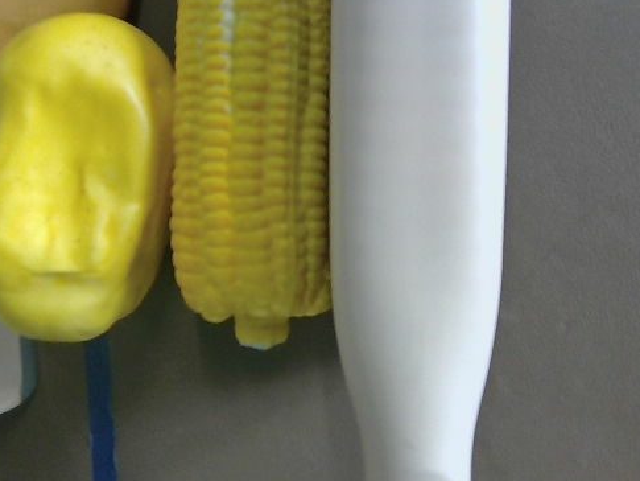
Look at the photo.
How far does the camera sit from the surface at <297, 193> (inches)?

6.2 in

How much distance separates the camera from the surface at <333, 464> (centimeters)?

21.5 cm

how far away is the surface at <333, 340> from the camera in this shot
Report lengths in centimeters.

21.0 cm

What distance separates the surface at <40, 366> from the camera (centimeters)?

23.8 cm

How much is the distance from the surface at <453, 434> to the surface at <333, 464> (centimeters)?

11.3 cm

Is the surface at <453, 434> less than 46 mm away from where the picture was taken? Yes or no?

No

